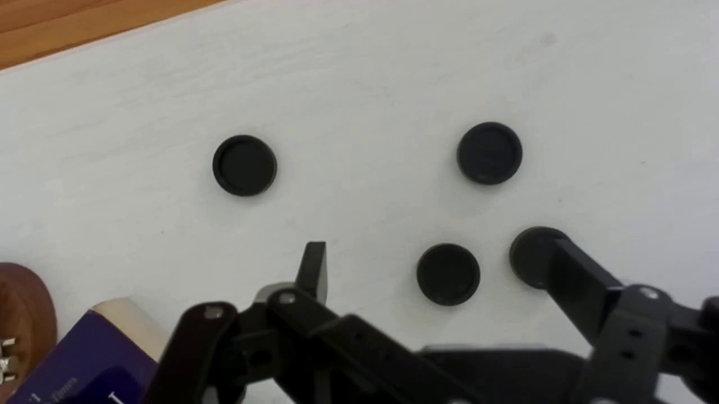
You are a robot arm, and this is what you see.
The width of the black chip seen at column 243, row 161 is 3.2 cm.
